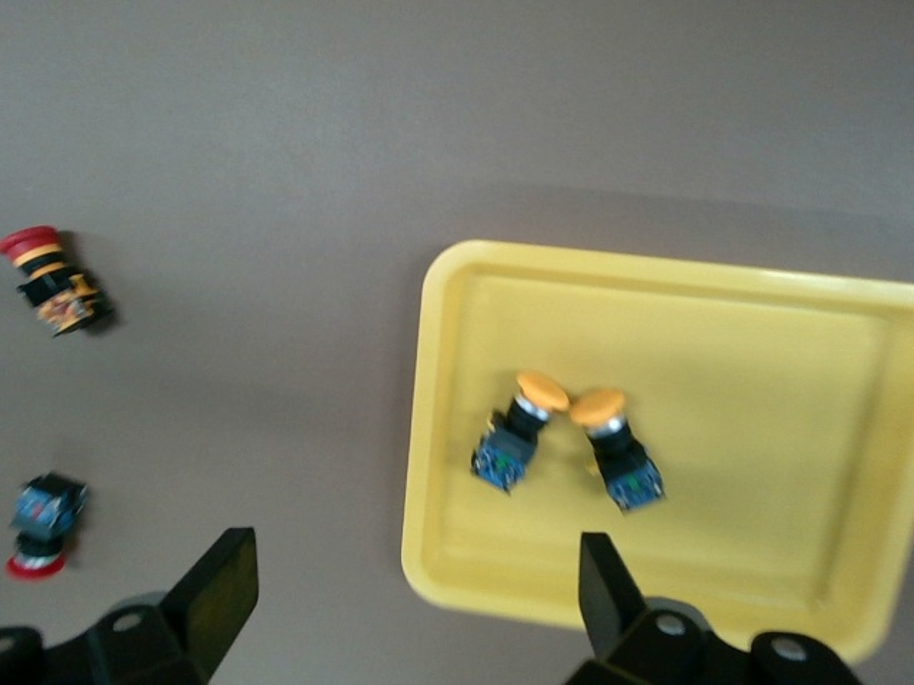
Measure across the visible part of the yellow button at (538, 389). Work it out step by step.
Actual span ≈ 3.9 cm
Opposite edges: (517, 375), (566, 408)
Span in pixels = sqrt((566 - 517)^2 + (408 - 375)^2) = 59 px
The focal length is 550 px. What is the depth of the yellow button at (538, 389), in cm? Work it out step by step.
Distance = focal length * actual span / span in pixels = 550 * 3.9 / 59 = 36.4 cm
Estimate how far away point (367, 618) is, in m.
0.443
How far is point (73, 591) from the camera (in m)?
0.472
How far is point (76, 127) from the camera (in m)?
0.399
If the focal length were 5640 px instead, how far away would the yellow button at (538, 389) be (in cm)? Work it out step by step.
Distance = focal length * actual span / span in pixels = 5640 * 3.9 / 59 = 372.8 cm
